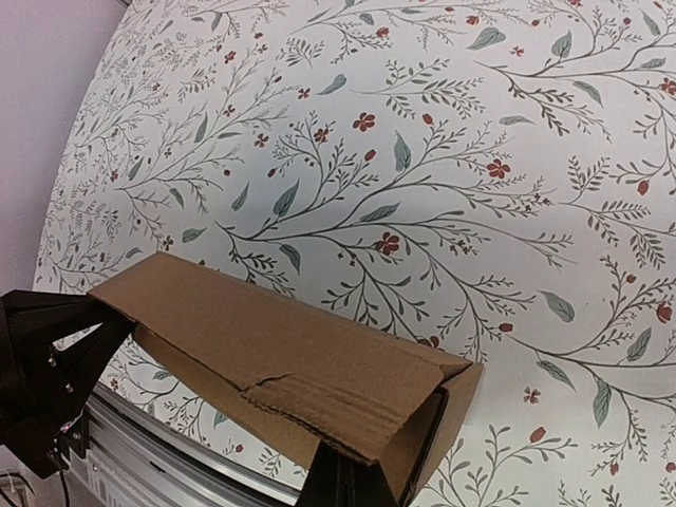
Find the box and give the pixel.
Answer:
(264, 338)

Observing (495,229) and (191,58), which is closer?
(495,229)

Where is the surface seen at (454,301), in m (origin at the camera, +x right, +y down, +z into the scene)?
(0.070, 0.030, 0.211)

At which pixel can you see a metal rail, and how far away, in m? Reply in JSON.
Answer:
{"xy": [158, 449], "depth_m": 0.287}

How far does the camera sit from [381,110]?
0.255 meters

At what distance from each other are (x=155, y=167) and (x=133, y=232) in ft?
0.247

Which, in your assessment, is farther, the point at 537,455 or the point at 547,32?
the point at 547,32

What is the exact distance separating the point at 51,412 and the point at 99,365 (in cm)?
4.1

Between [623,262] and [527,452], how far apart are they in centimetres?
12.9

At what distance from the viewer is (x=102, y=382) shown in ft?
1.089

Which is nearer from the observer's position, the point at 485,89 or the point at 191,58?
the point at 485,89

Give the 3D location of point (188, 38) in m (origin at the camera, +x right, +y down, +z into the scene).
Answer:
(-0.199, -0.281, 0.390)

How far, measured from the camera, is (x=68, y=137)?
0.528 m

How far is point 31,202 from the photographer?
478 millimetres

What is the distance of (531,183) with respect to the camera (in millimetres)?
204

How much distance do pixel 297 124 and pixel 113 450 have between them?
1.309 ft

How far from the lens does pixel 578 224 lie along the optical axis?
0.616ft

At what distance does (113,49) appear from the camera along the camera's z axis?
19.88 inches

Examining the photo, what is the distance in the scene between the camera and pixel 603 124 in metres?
0.188
